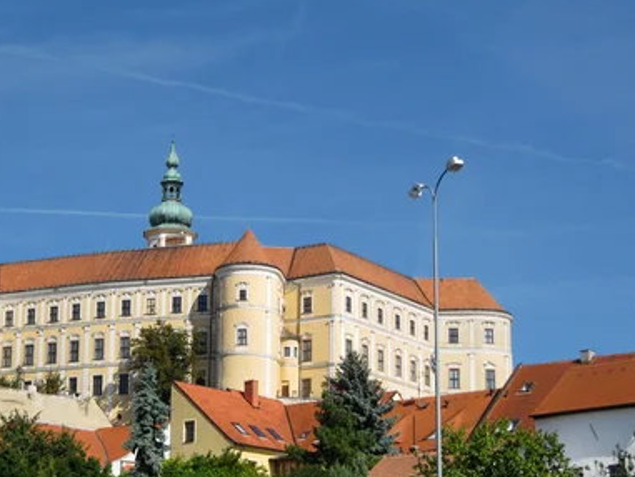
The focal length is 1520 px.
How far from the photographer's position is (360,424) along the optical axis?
7512 cm

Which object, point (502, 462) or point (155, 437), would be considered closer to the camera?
point (502, 462)

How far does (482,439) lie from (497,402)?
86.6 feet

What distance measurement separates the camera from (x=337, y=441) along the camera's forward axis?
233 ft

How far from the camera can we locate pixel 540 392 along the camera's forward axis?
250ft

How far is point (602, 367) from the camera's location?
71.4 meters

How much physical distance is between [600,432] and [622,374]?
3.46 m

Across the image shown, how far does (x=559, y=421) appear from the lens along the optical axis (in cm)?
6877

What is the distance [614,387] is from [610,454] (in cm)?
362

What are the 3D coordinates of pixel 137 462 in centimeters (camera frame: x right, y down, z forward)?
(-938, 1168, 7870)

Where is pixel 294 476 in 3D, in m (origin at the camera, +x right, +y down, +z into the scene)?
(-0.89, 9.04, 57.65)

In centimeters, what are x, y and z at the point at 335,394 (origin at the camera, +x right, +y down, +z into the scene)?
(92, 779, 7586)

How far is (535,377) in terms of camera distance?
8013 cm

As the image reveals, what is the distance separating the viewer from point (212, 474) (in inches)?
2419

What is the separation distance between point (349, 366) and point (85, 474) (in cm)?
2311

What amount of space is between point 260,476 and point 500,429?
11896mm

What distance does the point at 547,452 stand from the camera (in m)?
55.3

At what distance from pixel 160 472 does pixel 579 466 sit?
61.1 feet

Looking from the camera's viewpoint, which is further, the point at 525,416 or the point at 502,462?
the point at 525,416
